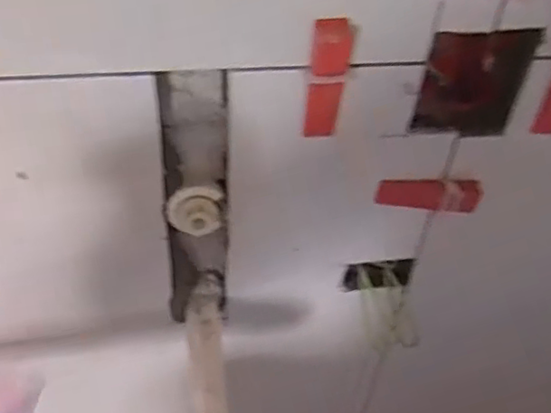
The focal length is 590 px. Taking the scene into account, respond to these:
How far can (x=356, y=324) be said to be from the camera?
0.491m

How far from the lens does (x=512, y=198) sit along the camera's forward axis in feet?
4.283

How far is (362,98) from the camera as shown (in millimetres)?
372

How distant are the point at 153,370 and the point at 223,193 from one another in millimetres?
222

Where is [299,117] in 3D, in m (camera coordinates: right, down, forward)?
(0.014, -0.053, 0.371)

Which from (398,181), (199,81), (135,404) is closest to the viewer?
(199,81)

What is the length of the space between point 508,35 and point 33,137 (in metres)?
0.294

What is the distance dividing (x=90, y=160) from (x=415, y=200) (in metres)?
0.222

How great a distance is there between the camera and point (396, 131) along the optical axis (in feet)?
1.293

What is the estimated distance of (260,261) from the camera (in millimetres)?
445

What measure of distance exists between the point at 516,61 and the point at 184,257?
262mm

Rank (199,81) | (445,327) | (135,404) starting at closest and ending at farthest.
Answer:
(199,81)
(135,404)
(445,327)

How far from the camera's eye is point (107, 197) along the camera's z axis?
0.388 meters

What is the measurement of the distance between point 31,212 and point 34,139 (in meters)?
0.056

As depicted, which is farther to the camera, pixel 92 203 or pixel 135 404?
pixel 135 404

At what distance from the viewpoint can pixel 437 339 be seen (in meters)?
0.858

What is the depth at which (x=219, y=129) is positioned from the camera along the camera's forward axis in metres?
0.390

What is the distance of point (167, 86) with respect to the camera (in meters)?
0.362

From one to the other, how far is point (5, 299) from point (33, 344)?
0.059 meters

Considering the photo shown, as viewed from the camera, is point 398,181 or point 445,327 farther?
point 445,327

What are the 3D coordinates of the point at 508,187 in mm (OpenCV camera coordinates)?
(499, -37, 1310)

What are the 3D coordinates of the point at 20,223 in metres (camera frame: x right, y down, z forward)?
(-0.168, 0.012, 0.387)
